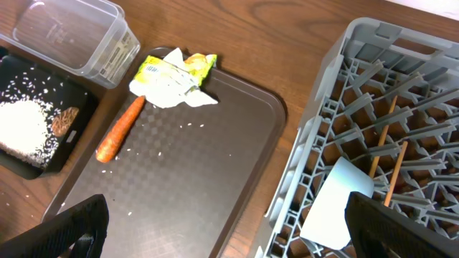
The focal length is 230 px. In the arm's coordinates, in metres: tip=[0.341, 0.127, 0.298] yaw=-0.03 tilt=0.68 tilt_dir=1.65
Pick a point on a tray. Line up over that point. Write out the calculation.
Tray: at (176, 185)
Going straight down, the gripper lands at: (244, 192)
Error right in the picture: about -0.117 m
Error up in the picture: about 0.011 m
Picture right, in the arm's axes = (cos(yaw), sin(yaw)) = (cos(-0.03), sin(-0.03)) = (1.000, -0.030)
Picture up, in the arm's axes = (-sin(yaw), cos(yaw)) = (0.030, 1.000)
Move = error right * picture right + error up * picture up = -0.117 * (1.000, -0.030) + 0.011 * (0.030, 1.000) = (-0.117, 0.015) m
Goal = tip + move = (0.341, 0.127) + (-0.117, 0.015) = (0.224, 0.142) m
Distance to move = sqrt((-0.117)^2 + 0.015^2) = 0.118 m
Lined up before the move (within 0.02 m)? 0.118 >= 0.02, so no
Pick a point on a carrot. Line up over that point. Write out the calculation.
Carrot: at (109, 147)
Going straight down, the gripper lands at: (244, 192)
Error right in the picture: about -0.230 m
Error up in the picture: about 0.074 m
Picture right, in the arm's axes = (cos(yaw), sin(yaw)) = (cos(-0.03), sin(-0.03)) = (1.000, -0.030)
Picture up, in the arm's axes = (-sin(yaw), cos(yaw)) = (0.030, 1.000)
Move = error right * picture right + error up * picture up = -0.230 * (1.000, -0.030) + 0.074 * (0.030, 1.000) = (-0.228, 0.081) m
Goal = tip + move = (0.341, 0.127) + (-0.228, 0.081) = (0.113, 0.208) m
Distance to move = sqrt((-0.228)^2 + 0.081^2) = 0.242 m
Lined up before the move (within 0.02 m)? 0.242 >= 0.02, so no
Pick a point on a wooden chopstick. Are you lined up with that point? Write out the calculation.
Wooden chopstick: at (388, 196)
Going straight down, the gripper lands at: (244, 192)
Error right in the picture: about 0.220 m
Error up in the picture: about -0.003 m
Picture right, in the arm's axes = (cos(yaw), sin(yaw)) = (cos(-0.03), sin(-0.03)) = (1.000, -0.030)
Picture up, in the arm's axes = (-sin(yaw), cos(yaw)) = (0.030, 1.000)
Move = error right * picture right + error up * picture up = 0.220 * (1.000, -0.030) + (-0.003) * (0.030, 1.000) = (0.220, -0.010) m
Goal = tip + move = (0.341, 0.127) + (0.220, -0.010) = (0.561, 0.117) m
Distance to move = sqrt(0.220^2 + (-0.010)^2) = 0.220 m
Lined up (within 0.02 m)? 0.220 >= 0.02, so no
